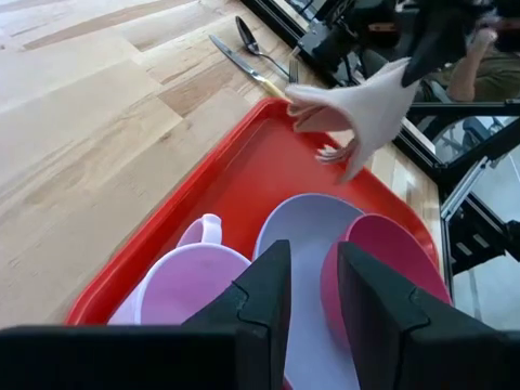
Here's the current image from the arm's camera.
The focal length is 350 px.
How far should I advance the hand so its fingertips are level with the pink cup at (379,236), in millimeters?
244 mm
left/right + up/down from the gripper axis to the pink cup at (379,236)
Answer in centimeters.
right: 8.8 cm; down: 11.2 cm
